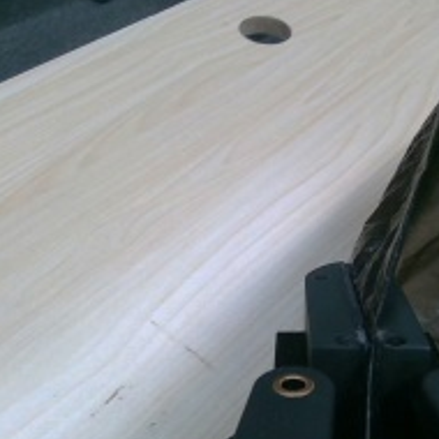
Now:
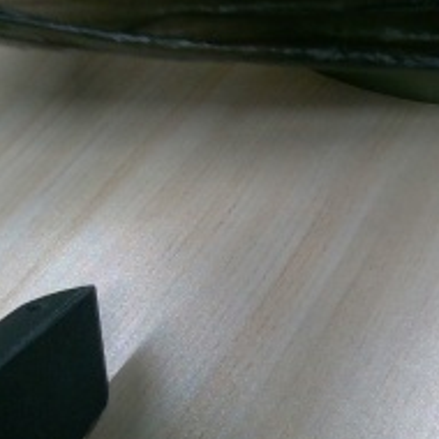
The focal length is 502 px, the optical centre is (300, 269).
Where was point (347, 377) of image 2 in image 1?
out of view
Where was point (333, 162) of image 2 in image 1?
out of view
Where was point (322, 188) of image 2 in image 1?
out of view
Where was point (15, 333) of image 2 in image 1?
on the gripper
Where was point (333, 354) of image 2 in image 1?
out of view
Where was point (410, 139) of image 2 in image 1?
out of view
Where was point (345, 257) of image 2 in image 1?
out of view
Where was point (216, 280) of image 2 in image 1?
out of view
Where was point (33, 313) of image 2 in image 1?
on the gripper
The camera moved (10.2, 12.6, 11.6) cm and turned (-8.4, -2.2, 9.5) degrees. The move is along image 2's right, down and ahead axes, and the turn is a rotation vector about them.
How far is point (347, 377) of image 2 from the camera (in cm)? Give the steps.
Same point in image 1: out of view, so can't triangulate
Depth by eye ≈ 10.0 cm
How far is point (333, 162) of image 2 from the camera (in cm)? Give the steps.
Same point in image 1: out of view, so can't triangulate
Depth by eye ≈ 12.5 cm
